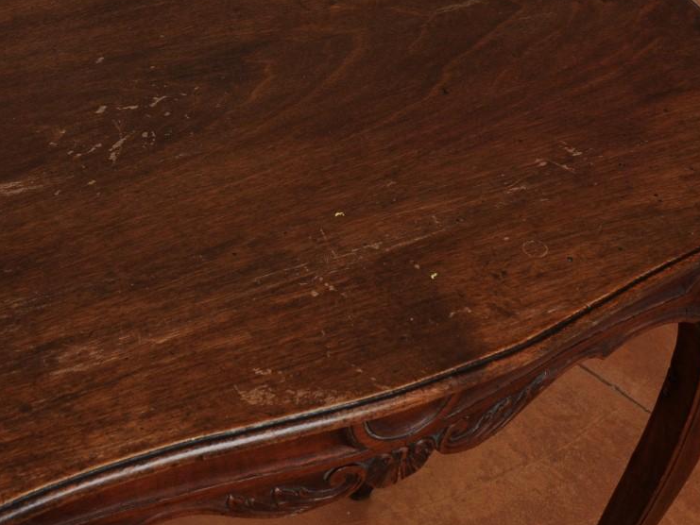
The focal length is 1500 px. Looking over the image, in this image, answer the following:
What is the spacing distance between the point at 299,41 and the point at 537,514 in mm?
828

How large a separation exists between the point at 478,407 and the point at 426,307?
112 millimetres

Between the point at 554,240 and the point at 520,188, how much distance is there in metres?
0.06

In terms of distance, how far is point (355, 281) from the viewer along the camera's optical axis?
1064mm

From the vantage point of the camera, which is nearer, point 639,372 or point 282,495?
point 282,495

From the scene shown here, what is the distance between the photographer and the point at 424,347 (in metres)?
1.02

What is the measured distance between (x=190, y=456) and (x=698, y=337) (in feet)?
1.65

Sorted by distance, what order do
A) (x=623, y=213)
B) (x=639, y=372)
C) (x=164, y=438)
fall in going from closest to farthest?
(x=164, y=438), (x=623, y=213), (x=639, y=372)

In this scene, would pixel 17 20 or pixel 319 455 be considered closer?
pixel 319 455

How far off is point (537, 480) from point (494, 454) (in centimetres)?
6

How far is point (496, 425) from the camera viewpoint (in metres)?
1.17

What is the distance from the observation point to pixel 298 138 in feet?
3.87

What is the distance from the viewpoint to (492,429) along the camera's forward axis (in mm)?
1166

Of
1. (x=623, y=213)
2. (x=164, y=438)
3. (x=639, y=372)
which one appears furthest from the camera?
(x=639, y=372)

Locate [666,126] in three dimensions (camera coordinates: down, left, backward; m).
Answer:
(-0.11, -0.25, -1.23)

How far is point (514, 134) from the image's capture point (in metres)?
1.21

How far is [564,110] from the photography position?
1.23 metres

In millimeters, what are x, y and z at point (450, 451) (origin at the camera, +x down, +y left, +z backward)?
(139, -73, -1130)

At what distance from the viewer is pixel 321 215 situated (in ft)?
3.66

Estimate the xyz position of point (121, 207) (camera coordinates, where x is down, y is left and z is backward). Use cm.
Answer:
(-4, 17, -109)

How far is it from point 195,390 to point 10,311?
14 cm

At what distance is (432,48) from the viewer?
128 centimetres

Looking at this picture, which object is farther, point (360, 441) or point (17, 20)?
point (17, 20)
